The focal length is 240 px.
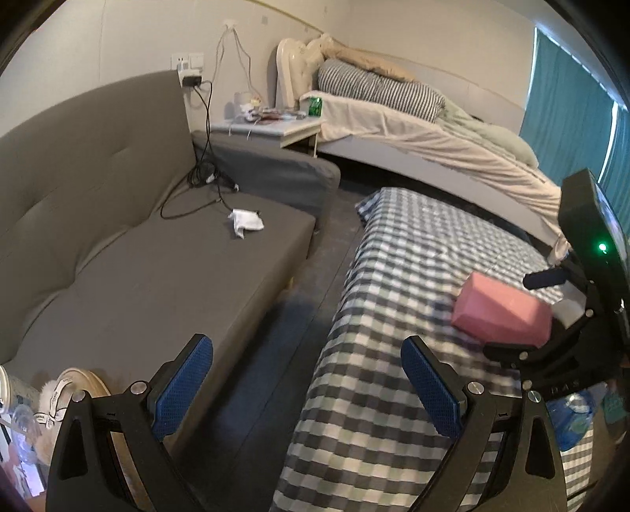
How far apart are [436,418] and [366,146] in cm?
136.9

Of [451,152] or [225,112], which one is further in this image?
[451,152]

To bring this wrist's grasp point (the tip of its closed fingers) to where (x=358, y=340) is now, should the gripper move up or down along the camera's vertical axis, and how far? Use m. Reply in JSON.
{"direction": "down", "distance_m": 0.020}

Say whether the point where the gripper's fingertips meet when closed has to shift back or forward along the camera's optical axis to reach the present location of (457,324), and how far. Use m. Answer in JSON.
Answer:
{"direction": "forward", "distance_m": 0.059}

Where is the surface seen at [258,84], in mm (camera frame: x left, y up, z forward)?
(264, 1022, 1037)

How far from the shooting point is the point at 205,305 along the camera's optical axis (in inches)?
17.22

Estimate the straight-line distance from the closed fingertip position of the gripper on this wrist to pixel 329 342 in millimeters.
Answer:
73

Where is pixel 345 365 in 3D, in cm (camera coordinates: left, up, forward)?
(-2.8, -7.0, 16.5)

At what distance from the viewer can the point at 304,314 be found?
81.0 cm

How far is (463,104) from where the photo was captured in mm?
1712

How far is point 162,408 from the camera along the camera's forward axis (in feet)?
0.20

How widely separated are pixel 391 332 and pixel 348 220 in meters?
1.11

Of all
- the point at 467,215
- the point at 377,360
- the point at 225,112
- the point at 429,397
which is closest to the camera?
the point at 429,397

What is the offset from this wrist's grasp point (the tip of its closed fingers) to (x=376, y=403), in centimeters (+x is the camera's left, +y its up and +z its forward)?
(-4.9, -5.8, 1.4)

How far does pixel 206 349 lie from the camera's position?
0.10 m

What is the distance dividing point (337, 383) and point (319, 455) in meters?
0.05

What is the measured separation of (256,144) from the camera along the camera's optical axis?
2.342 feet

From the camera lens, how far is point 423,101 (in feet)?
3.49

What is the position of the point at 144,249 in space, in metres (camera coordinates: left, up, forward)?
(0.414, 0.051, 0.519)

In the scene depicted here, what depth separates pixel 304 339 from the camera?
74.5cm

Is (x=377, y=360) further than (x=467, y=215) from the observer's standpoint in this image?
No

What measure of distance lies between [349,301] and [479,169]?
1.33 m

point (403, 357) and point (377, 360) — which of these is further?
point (377, 360)

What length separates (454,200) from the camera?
4.321 feet

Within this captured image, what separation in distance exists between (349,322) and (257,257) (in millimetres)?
383

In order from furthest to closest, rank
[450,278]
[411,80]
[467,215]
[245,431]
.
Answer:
[411,80] > [245,431] > [467,215] > [450,278]

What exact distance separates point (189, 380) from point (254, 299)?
1.309ft
